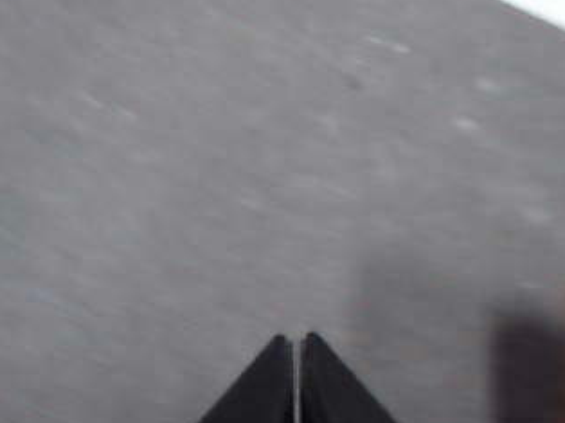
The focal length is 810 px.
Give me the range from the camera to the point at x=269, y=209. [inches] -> Approx. 14.3 in
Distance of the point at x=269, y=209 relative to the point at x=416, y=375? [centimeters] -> Approx. 9.7 cm
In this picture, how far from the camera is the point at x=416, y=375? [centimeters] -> Approx. 32.0 cm
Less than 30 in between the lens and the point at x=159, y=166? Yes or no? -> Yes
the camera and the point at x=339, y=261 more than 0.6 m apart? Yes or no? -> No
